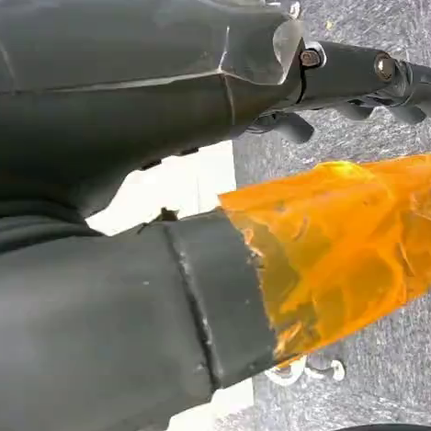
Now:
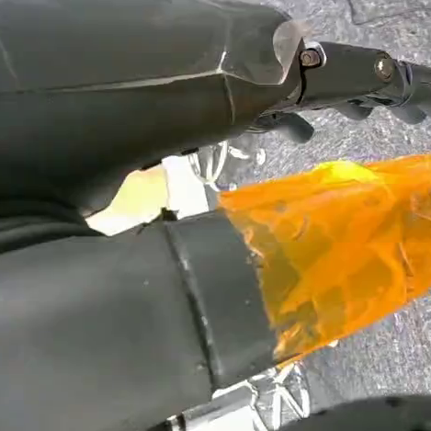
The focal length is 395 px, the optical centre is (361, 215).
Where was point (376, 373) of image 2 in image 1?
[377, 329]
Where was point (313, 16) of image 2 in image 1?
out of view
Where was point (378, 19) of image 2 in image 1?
out of view
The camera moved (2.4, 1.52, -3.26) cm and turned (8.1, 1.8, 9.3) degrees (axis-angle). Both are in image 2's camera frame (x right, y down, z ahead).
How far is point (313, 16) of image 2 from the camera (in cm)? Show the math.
Match in image 1: out of view, so can't triangulate
Depth ≈ 79.9 cm
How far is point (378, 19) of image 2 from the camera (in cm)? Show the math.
Match in image 1: out of view, so can't triangulate
Depth ≈ 68.6 cm
